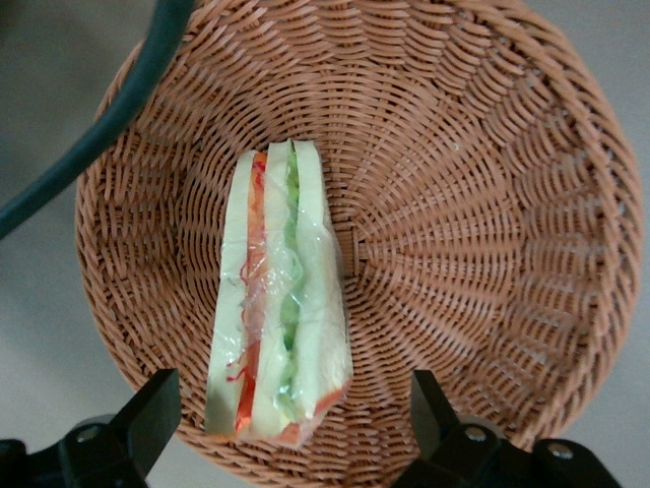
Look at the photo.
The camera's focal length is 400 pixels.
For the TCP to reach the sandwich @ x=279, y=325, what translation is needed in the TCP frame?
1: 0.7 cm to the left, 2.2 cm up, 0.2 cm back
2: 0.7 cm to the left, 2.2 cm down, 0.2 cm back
1
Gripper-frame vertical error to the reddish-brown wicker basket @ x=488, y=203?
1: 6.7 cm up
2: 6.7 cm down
1
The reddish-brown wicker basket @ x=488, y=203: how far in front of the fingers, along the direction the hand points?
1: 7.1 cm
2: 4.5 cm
1
